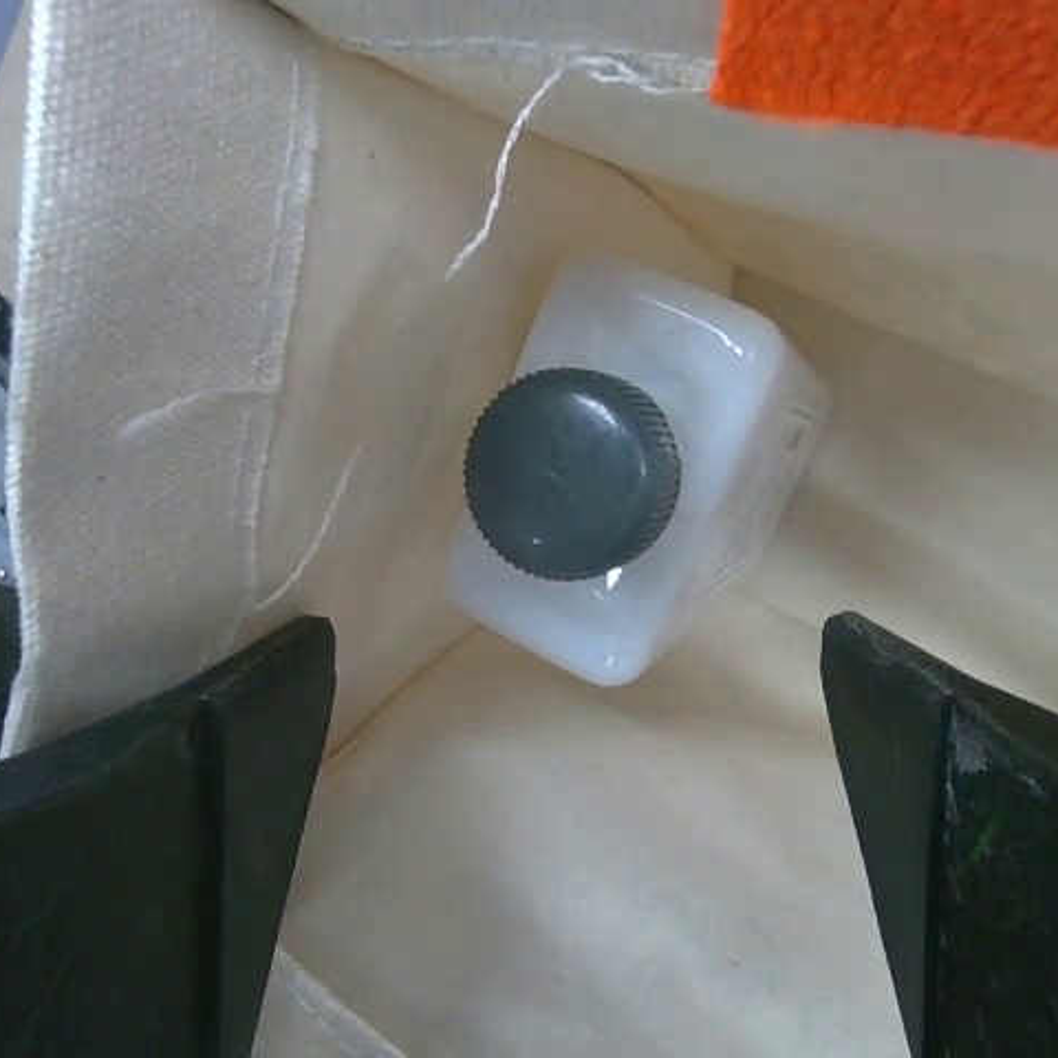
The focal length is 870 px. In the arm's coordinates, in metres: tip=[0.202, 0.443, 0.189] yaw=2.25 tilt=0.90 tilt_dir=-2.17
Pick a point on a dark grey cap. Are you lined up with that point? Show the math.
Dark grey cap: at (571, 474)
Where the gripper would land if it went straight down: (593, 625)
Error right in the picture: about 0.002 m
Error up in the picture: about 0.027 m
Picture right, in the arm's axes = (cos(yaw), sin(yaw)) = (cos(2.25), sin(2.25)) = (-0.628, 0.778)
Picture up, in the arm's axes = (-sin(yaw), cos(yaw)) = (-0.778, -0.628)
Move = error right * picture right + error up * picture up = 0.002 * (-0.628, 0.778) + 0.027 * (-0.778, -0.628) = (-0.022, -0.015) m
Goal = tip + move = (0.202, 0.443) + (-0.022, -0.015) = (0.180, 0.428) m
Length of the move = sqrt((-0.022)^2 + (-0.015)^2) = 0.027 m
Lined up (within 0.02 m)? 0.027 >= 0.02, so no
